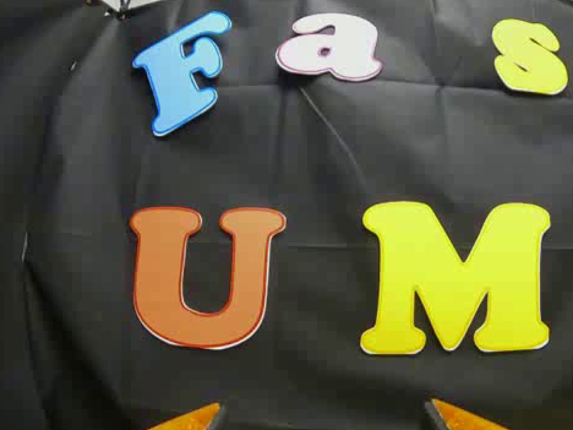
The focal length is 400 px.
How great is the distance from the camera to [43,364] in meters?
0.632

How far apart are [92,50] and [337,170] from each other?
2.544 ft

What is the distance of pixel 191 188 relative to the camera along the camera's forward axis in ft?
2.410

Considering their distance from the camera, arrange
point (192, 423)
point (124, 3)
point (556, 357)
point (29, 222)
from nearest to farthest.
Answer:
point (192, 423)
point (556, 357)
point (29, 222)
point (124, 3)

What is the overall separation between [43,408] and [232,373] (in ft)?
1.444

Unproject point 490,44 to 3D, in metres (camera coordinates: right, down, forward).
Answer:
(0.453, -0.465, 0.742)

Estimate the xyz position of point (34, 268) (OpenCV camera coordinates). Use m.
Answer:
(-0.519, 0.108, 0.675)

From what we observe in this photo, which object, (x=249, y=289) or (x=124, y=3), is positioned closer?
(x=249, y=289)

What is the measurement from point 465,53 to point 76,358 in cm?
109.8

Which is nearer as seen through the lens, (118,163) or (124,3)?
(118,163)

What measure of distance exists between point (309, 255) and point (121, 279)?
36.3 cm

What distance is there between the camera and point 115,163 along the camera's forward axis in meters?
0.774

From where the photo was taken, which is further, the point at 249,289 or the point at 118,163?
the point at 118,163

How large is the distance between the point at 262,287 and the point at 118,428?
1.518 feet

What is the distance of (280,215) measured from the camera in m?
0.678

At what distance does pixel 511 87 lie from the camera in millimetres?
699

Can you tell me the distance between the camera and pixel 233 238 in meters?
0.682

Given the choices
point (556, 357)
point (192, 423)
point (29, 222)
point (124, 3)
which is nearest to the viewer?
point (192, 423)

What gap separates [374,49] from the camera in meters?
0.784

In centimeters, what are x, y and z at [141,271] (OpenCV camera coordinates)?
(-27.2, 11.3, 68.8)

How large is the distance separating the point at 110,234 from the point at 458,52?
2.798ft

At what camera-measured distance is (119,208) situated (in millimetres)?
743

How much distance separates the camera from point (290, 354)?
61.6 centimetres
